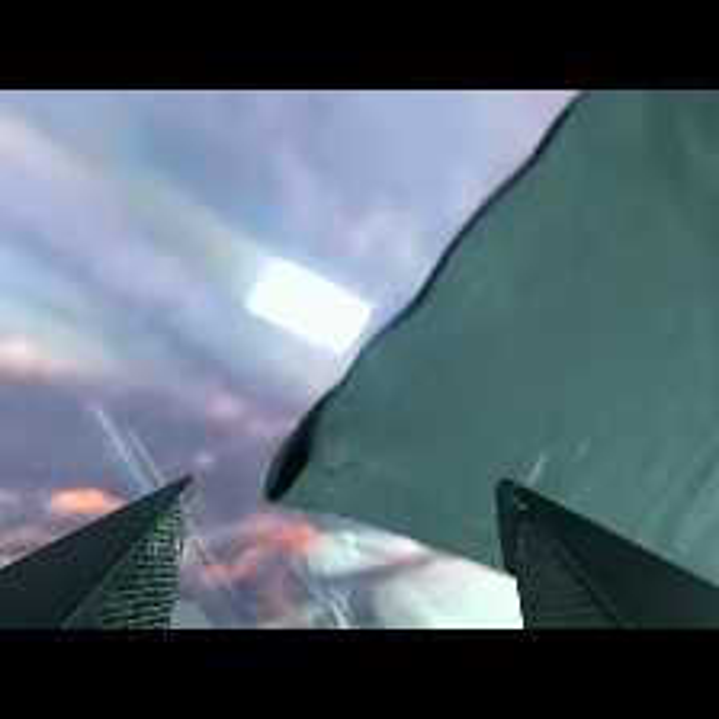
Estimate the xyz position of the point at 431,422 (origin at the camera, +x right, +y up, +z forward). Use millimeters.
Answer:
(35, -18, 281)

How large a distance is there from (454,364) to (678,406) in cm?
17.7

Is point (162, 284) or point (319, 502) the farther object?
point (319, 502)

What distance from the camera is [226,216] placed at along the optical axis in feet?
0.627

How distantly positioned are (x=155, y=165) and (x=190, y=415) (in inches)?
2.84

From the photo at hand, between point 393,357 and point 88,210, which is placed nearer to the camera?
point 88,210

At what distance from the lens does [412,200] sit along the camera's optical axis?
0.728ft

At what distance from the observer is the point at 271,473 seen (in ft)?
0.812

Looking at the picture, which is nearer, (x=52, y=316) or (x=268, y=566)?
(x=52, y=316)

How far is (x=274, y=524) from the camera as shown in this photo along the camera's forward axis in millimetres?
262

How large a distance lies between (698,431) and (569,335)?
16.2 cm

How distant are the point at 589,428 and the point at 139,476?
0.216 m

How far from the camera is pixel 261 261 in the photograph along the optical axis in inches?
8.02

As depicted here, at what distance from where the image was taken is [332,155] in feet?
0.653

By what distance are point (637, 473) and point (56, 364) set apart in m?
0.317

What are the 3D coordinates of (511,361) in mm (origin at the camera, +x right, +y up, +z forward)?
(66, 5, 289)

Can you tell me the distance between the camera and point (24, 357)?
180 mm

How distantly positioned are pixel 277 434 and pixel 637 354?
183 mm

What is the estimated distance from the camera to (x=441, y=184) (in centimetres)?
22.5

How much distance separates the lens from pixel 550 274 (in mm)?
275

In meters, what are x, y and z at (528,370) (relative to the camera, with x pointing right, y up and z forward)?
(0.075, 0.001, 0.299)
